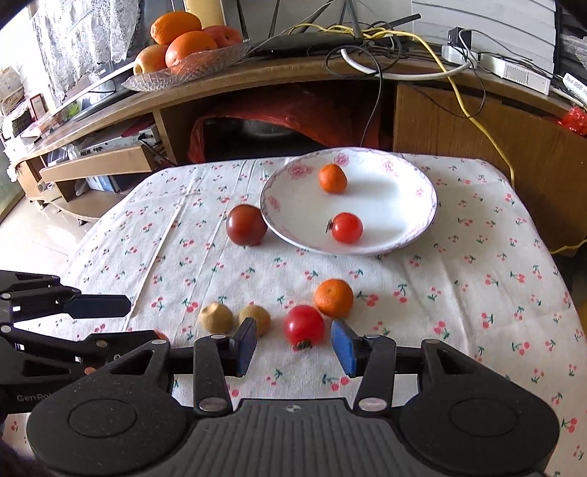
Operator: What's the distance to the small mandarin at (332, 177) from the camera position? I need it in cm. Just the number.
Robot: 29.4
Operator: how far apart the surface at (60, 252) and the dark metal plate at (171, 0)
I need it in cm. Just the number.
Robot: Can't see any dark metal plate
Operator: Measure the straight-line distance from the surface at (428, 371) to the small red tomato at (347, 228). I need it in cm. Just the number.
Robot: 18.2
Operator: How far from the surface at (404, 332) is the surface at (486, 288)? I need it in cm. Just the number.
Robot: 9.3
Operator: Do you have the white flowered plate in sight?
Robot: Yep
